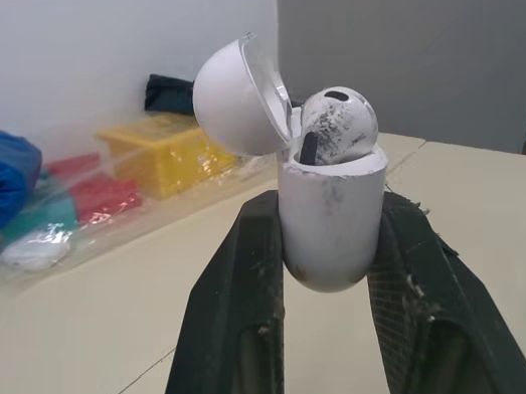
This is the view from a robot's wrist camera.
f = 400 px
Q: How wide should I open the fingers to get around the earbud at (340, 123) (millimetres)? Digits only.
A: 14
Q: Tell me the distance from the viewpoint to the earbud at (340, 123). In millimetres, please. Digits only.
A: 71
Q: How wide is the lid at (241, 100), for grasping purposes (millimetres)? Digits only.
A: 17
